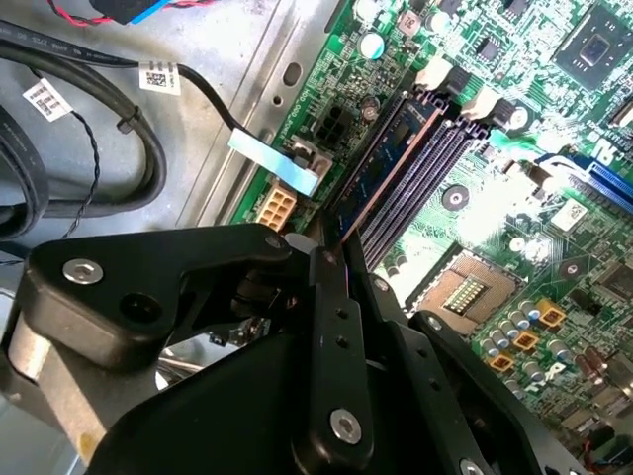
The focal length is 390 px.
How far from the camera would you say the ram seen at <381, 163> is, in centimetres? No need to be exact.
about 13 centimetres
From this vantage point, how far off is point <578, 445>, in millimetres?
about 231 millimetres
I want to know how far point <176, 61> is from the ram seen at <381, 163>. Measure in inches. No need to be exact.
about 4 inches
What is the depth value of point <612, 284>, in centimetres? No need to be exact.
about 19 centimetres
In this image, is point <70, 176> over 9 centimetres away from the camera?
yes
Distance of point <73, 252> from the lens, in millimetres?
about 70 millimetres
